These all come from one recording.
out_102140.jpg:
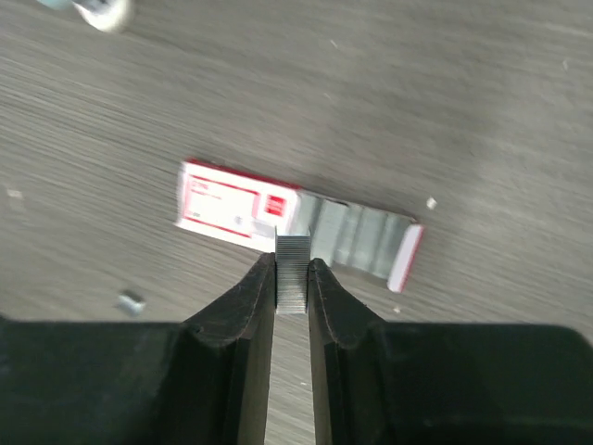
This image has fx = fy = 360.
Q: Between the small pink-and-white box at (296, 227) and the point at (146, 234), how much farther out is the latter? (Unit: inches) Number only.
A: 1.5
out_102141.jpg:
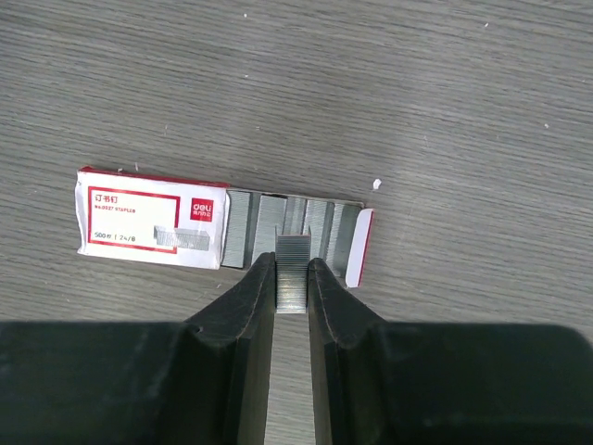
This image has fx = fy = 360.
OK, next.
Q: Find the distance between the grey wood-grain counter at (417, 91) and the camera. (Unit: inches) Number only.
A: 6.5
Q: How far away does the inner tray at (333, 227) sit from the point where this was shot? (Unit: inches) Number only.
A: 6.8
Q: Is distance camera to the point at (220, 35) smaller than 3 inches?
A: No.
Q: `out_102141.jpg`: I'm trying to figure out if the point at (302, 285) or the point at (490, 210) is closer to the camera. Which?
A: point at (302, 285)
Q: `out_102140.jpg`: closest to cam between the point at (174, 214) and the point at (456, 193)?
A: point at (456, 193)
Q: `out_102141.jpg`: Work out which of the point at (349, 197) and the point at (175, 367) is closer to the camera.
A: point at (175, 367)
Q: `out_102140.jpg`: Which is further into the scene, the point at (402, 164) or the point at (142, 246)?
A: point at (142, 246)
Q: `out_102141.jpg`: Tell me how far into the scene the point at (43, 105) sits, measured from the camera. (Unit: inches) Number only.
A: 6.6
